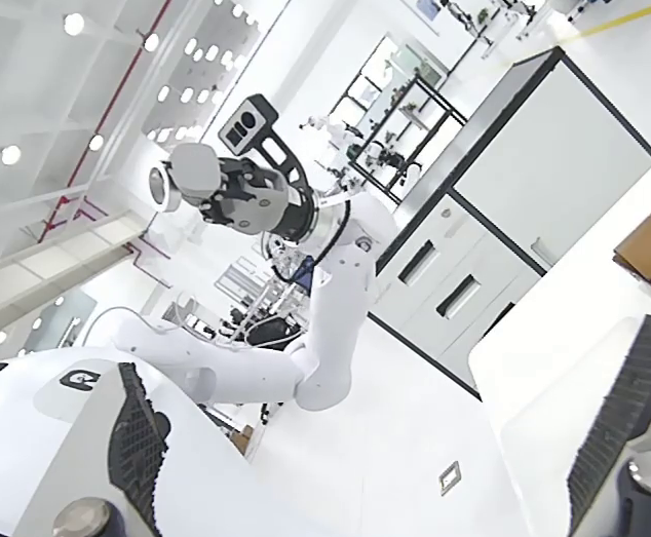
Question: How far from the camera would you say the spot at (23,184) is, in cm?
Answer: Roughly 597.9 centimetres.

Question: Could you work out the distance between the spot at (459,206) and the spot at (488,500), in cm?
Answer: Approximately 121.8 centimetres.

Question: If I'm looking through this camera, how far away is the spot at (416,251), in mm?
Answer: Roughly 1136 millimetres.

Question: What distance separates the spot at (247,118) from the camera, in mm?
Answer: About 593 millimetres from the camera.

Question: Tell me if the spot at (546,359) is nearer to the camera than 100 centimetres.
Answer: yes

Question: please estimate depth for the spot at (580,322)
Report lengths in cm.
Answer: Estimated at 71.0 centimetres.

